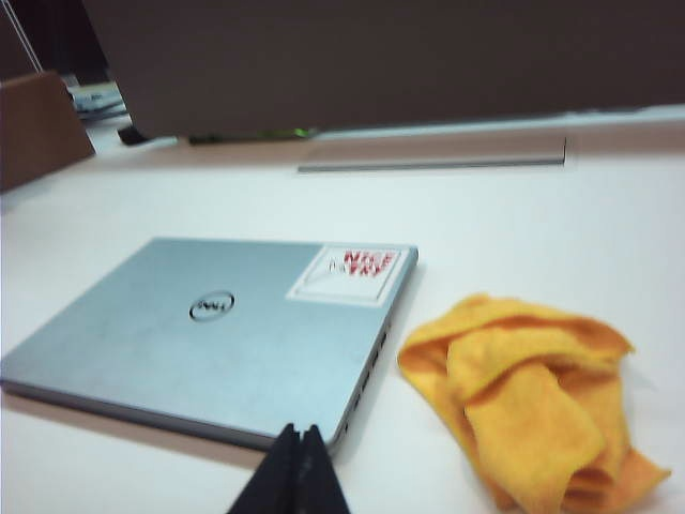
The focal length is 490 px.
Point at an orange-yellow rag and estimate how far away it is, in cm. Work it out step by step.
Location: (519, 377)
Edge pixels: (468, 457), (627, 342)
Size in pixels = sqrt((627 - 468)^2 + (457 - 342)^2) = 196 px
Actual size ≈ 11.9 cm
Distance = focal length * actual size / size in pixels = 490 * 11.9 / 196 = 29.8 cm
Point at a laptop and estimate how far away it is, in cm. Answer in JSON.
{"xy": [227, 342], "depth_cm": 38.9}
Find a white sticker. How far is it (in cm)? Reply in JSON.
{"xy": [353, 275], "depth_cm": 43.7}
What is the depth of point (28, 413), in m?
0.387
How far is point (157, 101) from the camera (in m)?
0.925
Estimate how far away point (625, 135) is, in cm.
64.2
